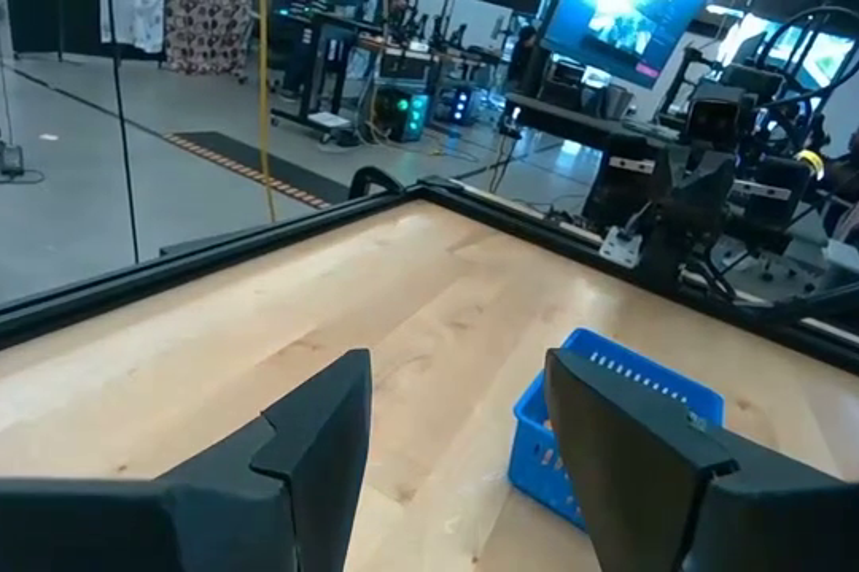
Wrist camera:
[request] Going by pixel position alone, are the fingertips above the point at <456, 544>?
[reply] Yes.
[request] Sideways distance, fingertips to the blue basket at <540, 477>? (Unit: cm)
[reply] Right by 6.4 centimetres.
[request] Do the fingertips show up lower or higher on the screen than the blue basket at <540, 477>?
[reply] Higher.
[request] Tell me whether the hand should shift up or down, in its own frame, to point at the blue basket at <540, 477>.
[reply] Down.
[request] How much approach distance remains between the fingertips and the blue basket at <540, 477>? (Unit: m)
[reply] 0.148 metres.
